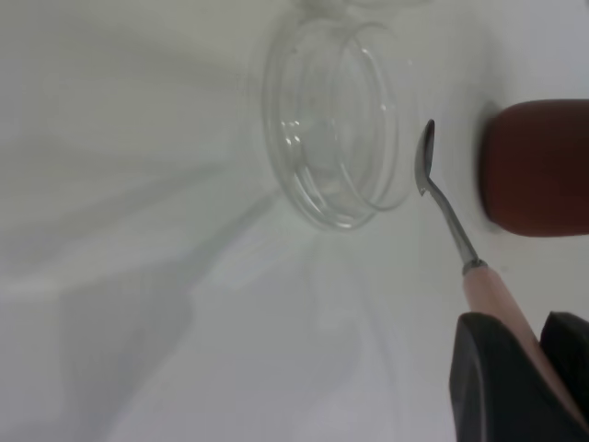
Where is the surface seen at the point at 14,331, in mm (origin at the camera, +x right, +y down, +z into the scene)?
(-72, 26, 144)

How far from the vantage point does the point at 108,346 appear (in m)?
0.165

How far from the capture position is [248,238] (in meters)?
0.212

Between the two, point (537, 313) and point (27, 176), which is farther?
point (537, 313)

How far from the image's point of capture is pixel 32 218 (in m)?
0.148

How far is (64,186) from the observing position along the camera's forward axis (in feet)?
0.507

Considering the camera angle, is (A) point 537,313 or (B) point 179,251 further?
(A) point 537,313

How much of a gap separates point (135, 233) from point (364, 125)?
141 millimetres

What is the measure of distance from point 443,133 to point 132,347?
0.242 m

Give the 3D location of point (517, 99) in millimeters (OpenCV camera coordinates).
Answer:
(174, -103, 456)

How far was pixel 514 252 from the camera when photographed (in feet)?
1.484

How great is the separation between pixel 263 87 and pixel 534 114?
8.72 inches

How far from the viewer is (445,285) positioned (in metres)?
0.352

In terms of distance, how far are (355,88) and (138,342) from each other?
157 mm

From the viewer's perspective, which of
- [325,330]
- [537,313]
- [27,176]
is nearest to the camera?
[27,176]

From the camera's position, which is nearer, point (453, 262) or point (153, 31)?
point (153, 31)

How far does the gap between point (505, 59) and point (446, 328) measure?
21.8cm

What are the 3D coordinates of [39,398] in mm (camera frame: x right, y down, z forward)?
(-69, 45, 150)

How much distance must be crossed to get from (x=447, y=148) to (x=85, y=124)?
0.810 ft

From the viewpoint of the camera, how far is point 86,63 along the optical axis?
16.0cm

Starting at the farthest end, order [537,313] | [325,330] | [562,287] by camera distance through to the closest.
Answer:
1. [562,287]
2. [537,313]
3. [325,330]

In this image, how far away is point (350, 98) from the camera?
0.264 meters

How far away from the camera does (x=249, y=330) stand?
213mm
